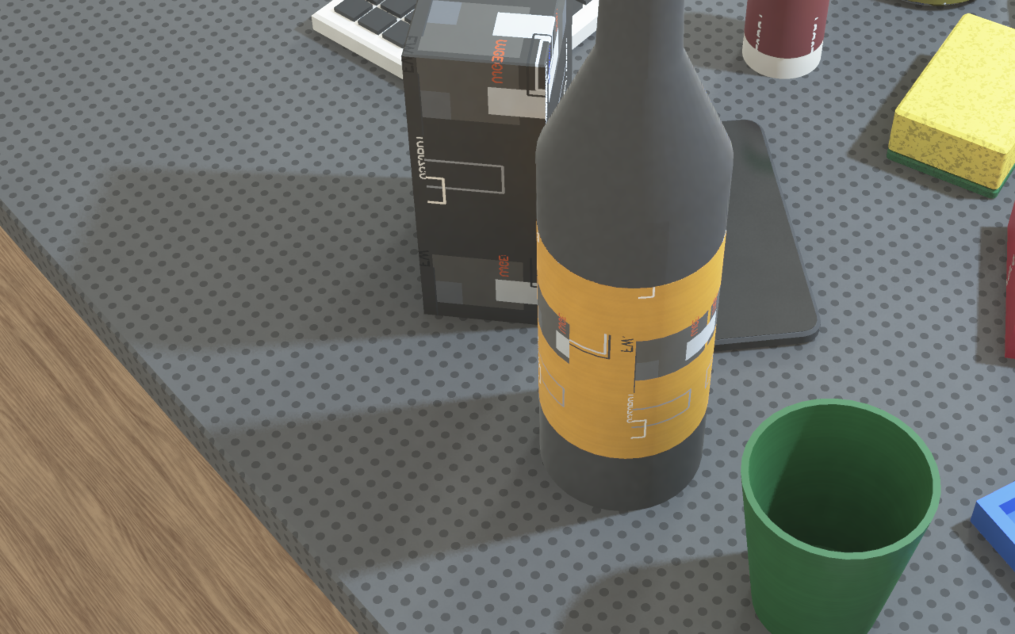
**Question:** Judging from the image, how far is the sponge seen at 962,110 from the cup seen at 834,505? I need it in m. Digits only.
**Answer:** 0.26

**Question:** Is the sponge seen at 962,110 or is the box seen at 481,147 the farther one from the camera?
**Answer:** sponge

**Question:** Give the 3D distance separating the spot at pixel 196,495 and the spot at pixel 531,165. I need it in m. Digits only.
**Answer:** 1.26

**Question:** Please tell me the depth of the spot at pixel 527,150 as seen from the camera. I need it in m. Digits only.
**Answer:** 0.76

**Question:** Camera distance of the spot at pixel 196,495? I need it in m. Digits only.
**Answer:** 1.94

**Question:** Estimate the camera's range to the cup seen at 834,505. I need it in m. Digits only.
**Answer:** 0.73

